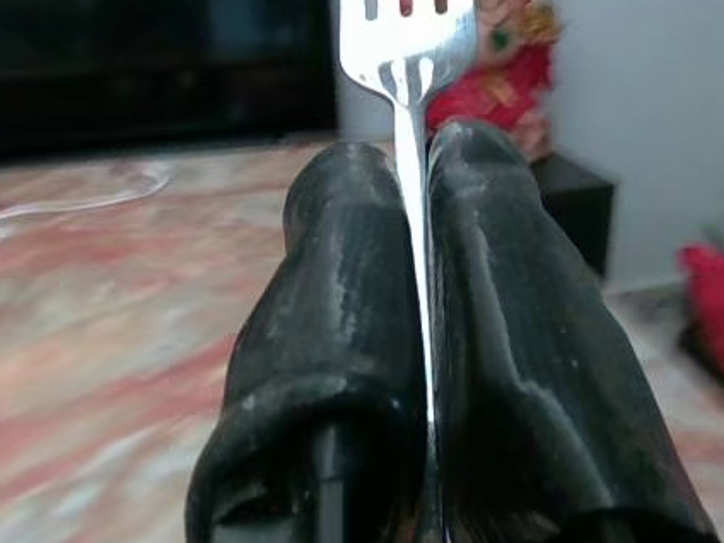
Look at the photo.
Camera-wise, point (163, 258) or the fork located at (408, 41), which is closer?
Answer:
the fork located at (408, 41)
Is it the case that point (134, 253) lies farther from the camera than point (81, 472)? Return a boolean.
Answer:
true
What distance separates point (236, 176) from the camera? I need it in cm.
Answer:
roughly 88.4 centimetres
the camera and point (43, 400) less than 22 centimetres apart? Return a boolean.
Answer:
false
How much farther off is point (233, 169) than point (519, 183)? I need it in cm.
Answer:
roughly 83.1 centimetres
